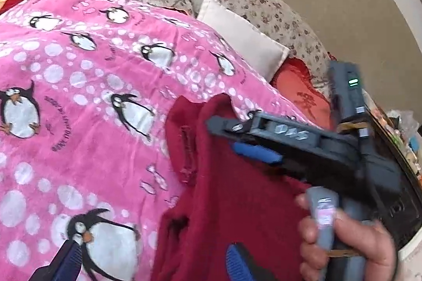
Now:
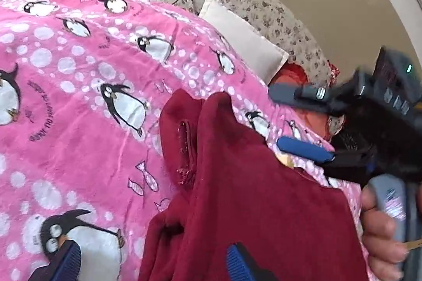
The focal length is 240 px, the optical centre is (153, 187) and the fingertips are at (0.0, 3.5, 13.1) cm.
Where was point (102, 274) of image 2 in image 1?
[121, 263]
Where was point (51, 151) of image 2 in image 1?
[71, 159]
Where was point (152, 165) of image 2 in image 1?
[161, 167]
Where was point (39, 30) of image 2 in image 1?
[48, 47]
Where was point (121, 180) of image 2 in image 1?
[134, 181]
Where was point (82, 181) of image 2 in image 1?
[100, 184]
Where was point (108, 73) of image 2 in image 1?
[117, 84]
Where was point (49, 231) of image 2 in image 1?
[75, 228]
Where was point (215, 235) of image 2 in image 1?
[219, 226]
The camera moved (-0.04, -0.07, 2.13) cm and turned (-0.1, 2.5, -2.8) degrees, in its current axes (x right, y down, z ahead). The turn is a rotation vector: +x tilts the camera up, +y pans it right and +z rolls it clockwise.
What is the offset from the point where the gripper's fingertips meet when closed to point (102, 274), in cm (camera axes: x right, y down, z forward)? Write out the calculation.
Match in image 1: (121, 263)
Lens distortion: too large to triangulate
Depth ~ 12.5 cm
Right of the camera ~ -2.8 cm
Down from the camera ~ 4.8 cm
Offset = (right, down, depth) - fingertips = (-2.8, 4.8, 12.5) - (0.0, 3.5, 13.1) = (-2.8, 1.3, -0.6) cm
If I closed now, would that point be between the fingertips? maybe
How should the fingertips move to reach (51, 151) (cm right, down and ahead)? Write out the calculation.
Match in image 1: (71, 159)
Lens distortion: too large to triangulate
Depth ~ 14.0 cm
Right of the camera ~ -6.4 cm
Down from the camera ~ -2.3 cm
Offset = (right, down, depth) - fingertips = (-6.4, -2.3, 14.0) - (0.0, 3.5, 13.1) = (-6.4, -5.8, 0.9) cm
If I closed now, would that point be between the fingertips? no
